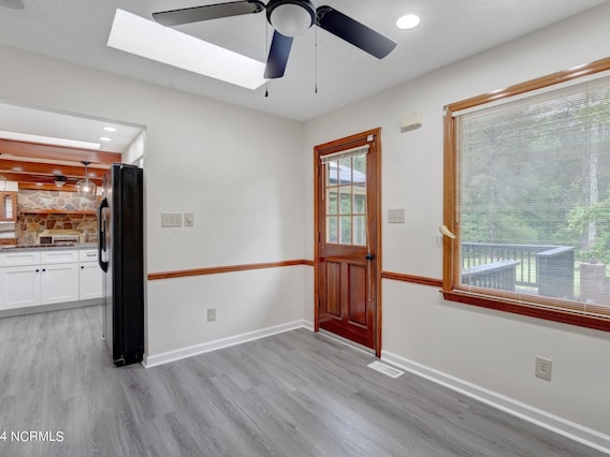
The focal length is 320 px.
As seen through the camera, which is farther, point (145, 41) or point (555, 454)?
point (145, 41)

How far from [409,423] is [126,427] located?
1766 mm

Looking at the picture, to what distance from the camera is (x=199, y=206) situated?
308 cm

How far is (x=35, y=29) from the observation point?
6.63 feet

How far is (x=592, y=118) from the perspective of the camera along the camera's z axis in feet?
5.82

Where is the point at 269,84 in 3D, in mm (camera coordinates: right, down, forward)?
(-313, -1262, 2789)

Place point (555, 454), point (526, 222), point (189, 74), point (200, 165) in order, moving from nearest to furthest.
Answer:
point (555, 454)
point (526, 222)
point (189, 74)
point (200, 165)

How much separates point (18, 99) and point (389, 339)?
343cm

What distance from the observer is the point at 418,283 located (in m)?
2.65

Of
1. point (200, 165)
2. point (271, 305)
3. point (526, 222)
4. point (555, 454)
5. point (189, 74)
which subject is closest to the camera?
point (555, 454)

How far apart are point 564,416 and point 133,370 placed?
3131mm

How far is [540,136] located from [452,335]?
1.51m

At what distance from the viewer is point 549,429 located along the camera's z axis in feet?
6.25

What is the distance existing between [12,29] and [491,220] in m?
3.37

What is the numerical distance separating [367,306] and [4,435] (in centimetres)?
270

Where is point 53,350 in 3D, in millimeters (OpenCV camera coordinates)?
(-2494, 1209, 3200)

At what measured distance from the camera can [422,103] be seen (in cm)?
260

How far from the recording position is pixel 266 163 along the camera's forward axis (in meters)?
3.57

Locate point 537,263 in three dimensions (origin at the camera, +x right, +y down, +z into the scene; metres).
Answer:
(1.49, 0.22, 2.01)

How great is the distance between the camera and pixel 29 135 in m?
4.26

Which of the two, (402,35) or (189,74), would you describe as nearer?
(402,35)

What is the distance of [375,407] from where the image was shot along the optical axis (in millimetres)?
2175

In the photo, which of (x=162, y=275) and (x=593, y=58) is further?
(x=162, y=275)
